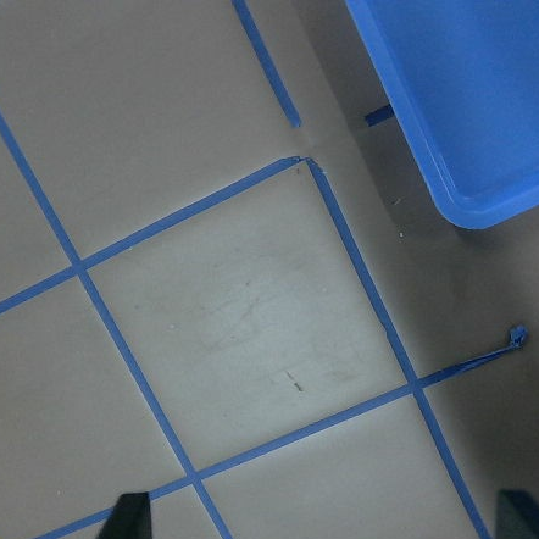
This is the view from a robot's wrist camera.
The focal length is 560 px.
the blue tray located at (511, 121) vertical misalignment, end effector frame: up: 171 mm
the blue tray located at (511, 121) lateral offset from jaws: right: 183 mm
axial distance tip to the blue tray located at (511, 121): 338 mm
